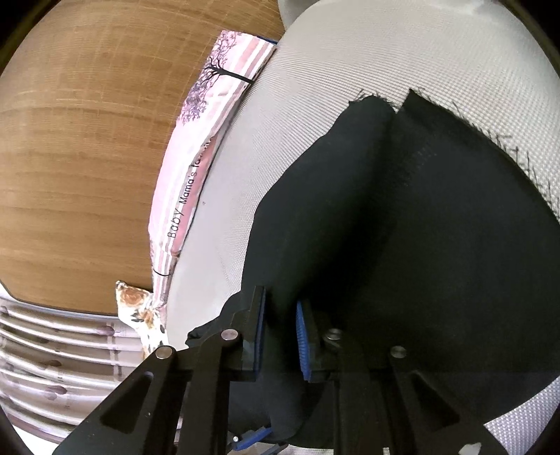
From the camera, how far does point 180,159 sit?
38.1cm

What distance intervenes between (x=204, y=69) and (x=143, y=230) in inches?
23.64

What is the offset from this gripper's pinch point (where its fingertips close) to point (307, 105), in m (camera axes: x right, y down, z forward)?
(0.028, -0.169, 0.057)

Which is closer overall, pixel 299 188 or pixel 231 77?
pixel 299 188

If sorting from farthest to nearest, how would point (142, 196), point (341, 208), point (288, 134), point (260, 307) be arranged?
point (142, 196) > point (288, 134) > point (341, 208) > point (260, 307)

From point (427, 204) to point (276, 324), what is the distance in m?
0.10

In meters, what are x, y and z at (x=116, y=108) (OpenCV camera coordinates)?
(-0.404, -0.323, 0.348)

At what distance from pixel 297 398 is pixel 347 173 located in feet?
0.50

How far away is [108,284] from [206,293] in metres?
0.88

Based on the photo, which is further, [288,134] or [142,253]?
[142,253]

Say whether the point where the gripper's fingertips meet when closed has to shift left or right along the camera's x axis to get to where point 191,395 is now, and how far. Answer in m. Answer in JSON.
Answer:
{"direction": "left", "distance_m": 0.026}

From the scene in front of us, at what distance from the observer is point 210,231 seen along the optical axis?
1.202ft

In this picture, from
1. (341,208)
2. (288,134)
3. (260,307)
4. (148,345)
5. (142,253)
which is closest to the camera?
(260,307)

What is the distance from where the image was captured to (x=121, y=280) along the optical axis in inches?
33.06

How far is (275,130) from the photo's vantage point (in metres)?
0.23

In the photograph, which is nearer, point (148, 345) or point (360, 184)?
point (360, 184)

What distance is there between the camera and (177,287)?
567 millimetres

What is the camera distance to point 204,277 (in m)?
0.37

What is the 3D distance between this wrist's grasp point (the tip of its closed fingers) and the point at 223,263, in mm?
190

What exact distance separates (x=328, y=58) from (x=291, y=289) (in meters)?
0.23

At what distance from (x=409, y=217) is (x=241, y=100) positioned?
354 mm

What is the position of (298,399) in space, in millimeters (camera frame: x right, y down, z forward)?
(14, 112, 119)

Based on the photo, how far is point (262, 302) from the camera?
10.0 cm

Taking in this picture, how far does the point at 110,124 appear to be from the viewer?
371mm

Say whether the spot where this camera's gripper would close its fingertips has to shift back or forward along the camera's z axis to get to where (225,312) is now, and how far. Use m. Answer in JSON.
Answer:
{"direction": "forward", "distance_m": 0.124}

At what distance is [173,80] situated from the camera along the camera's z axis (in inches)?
14.34

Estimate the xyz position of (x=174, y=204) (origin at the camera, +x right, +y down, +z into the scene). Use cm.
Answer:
(-23.0, -7.4, 43.6)
